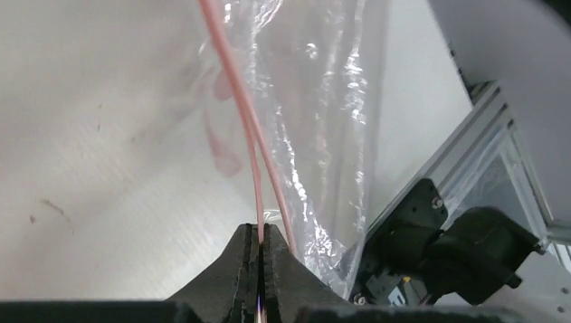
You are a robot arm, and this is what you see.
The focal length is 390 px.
Taking depth into account, pixel (425, 135) and pixel (124, 277) are 15.7 in apart.
Measured from the camera, pixel (71, 232) is 11.6 in away.
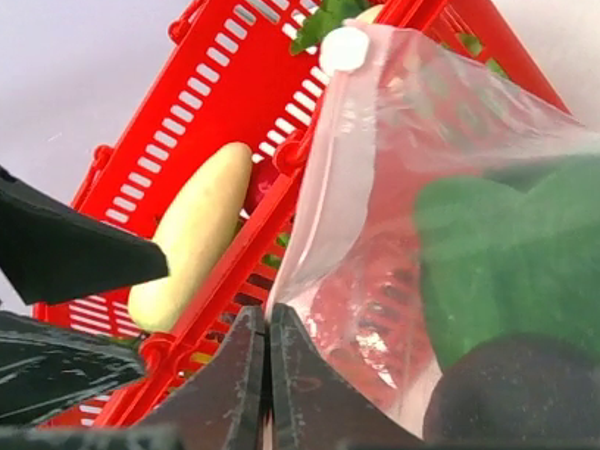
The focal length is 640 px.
Taking depth into account, pixel (109, 328) and pixel (134, 43) are 18.8 in apart.
Measured from the camera, pixel (136, 134) is 23.8 in away.
